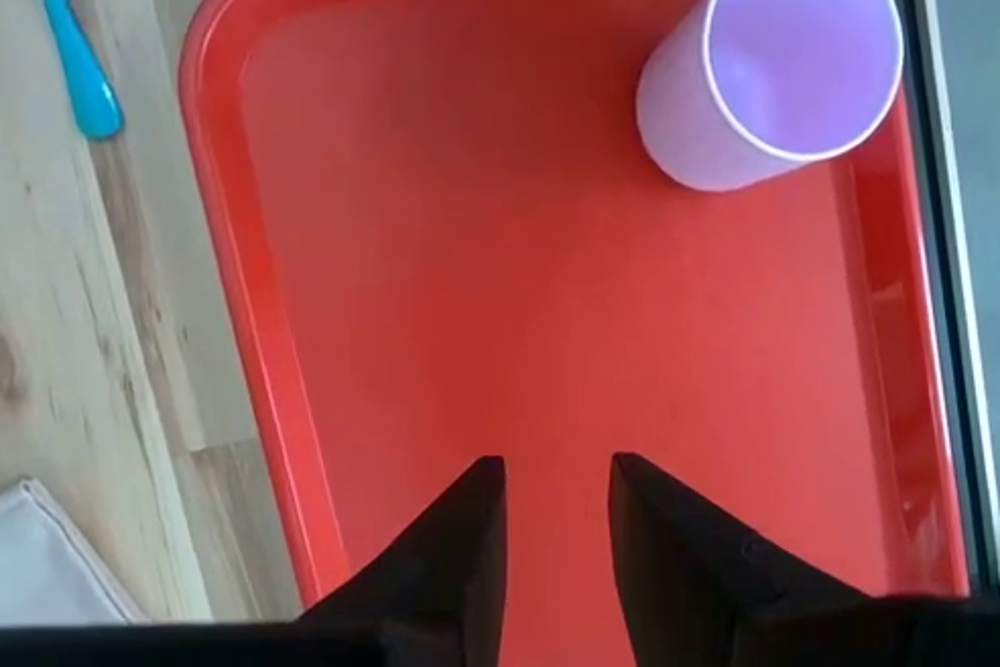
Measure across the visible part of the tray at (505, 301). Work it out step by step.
Physical size ≈ 35.5 cm
Opposite edges: (251, 388), (926, 298)
Size in the image = √((926 − 251)² + (388 − 298)²) = 681 px
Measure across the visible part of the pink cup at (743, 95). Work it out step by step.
Physical size ≈ 10.6 cm
Opposite edges: (639, 95), (895, 95)
Size in the image = 895 − 639 = 256 px
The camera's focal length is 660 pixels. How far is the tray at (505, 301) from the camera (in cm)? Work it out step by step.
Depth = focal length × physical size ÷ size in the image = 660 × 35.5 ÷ 681 = 34.4 cm
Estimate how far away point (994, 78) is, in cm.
136.4
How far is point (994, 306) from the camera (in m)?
1.393
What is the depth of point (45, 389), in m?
0.308
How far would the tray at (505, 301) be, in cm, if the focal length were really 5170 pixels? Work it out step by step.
Depth = focal length × physical size ÷ size in the image = 5170 × 35.5 ÷ 681 = 269.5 cm
